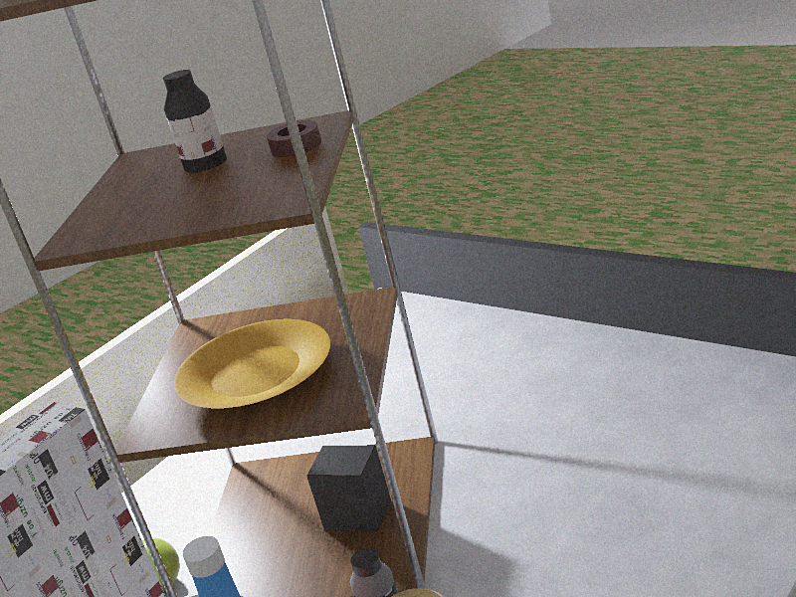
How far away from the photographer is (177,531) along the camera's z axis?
1.381m

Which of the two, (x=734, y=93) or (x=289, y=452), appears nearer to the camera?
(x=289, y=452)

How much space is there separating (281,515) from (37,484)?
1.228 ft

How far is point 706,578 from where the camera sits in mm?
1113

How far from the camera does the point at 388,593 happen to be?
3.675 ft

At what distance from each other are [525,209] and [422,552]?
2.827 metres

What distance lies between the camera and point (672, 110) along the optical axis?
4.494 m

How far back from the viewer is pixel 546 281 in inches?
63.81

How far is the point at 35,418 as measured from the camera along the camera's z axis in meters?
1.093

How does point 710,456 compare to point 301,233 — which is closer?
point 710,456

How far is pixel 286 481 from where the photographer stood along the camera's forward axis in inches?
55.45

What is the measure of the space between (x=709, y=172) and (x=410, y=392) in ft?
8.697

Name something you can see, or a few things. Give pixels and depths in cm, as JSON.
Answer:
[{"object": "box", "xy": [349, 488], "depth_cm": 125.2}]

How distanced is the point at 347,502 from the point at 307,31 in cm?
395.6

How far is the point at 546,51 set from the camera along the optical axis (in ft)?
18.507

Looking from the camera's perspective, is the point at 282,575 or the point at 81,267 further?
the point at 81,267

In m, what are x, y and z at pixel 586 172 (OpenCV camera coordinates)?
(0.729, -0.487, 4.124)

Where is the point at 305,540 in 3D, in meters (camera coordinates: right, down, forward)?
(-0.112, 0.294, 1.293)
